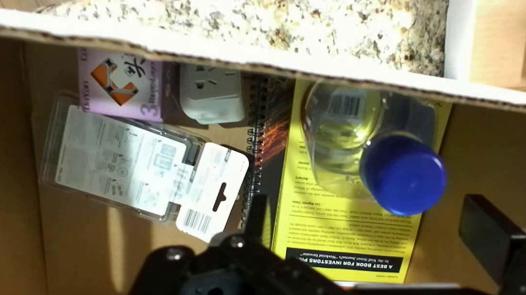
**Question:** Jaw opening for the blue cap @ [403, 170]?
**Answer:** 1.4 inches.

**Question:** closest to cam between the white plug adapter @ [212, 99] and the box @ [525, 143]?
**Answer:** The box.

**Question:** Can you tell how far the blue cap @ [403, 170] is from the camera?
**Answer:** 5.3 inches.

